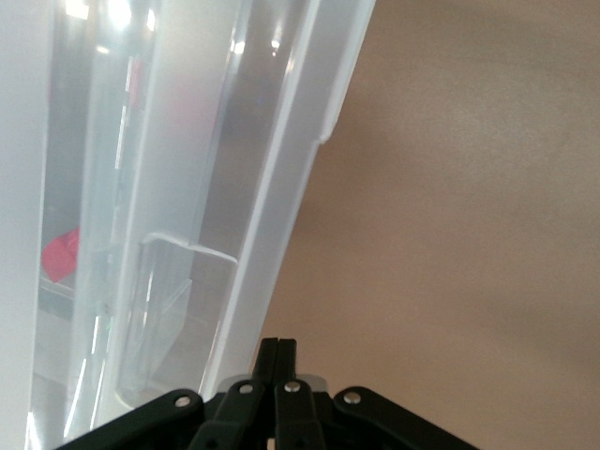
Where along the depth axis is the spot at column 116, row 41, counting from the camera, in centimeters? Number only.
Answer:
26.4
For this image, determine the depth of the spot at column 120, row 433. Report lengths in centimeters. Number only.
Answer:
9.5
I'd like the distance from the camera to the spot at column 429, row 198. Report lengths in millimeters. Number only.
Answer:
283
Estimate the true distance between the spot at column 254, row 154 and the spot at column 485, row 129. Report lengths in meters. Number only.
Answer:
0.173
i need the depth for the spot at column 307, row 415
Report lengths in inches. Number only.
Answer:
3.9
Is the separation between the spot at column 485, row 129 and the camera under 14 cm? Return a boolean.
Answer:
false
